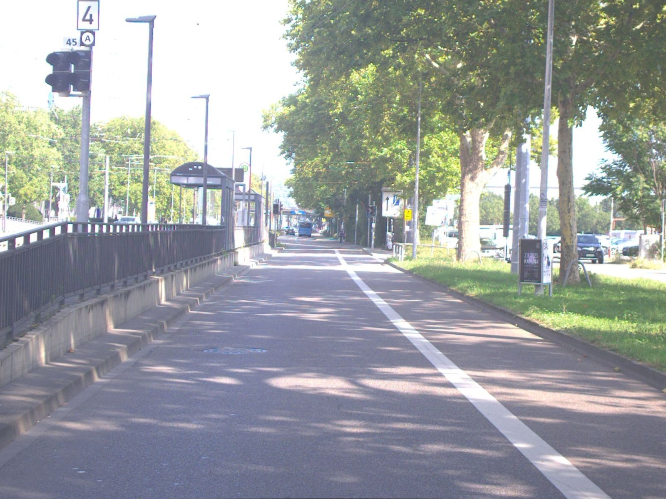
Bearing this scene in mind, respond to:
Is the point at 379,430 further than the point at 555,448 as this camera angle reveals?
Yes

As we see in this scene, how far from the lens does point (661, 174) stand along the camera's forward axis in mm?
77159

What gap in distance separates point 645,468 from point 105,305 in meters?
9.35

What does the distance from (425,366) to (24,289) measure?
15.8 feet

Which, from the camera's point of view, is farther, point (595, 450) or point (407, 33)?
point (407, 33)

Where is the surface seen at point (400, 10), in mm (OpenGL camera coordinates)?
(1648, 5810, -34835)

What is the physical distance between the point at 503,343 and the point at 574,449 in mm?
9181

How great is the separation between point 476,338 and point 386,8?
53.5 ft

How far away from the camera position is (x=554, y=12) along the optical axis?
3412 centimetres

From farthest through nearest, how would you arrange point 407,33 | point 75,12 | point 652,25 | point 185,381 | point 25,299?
point 407,33 > point 652,25 > point 75,12 > point 185,381 > point 25,299

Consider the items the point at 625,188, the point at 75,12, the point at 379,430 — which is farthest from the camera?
the point at 625,188

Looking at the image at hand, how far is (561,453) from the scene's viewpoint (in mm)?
9642

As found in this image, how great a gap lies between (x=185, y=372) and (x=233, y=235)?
97.9 ft

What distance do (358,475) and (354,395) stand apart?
4.19 metres

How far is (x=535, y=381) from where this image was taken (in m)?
14.3

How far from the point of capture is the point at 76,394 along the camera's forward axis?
12.2 m

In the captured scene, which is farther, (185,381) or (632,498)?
(185,381)

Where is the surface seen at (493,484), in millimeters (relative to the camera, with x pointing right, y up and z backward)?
(959, -1396, -8526)

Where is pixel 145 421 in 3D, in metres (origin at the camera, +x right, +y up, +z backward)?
(-1.47, -1.34, -11.16)

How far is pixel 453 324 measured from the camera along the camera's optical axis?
22.4 m

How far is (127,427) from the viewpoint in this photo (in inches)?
420

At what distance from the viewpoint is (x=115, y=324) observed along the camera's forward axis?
18.0m

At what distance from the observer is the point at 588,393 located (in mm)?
13356
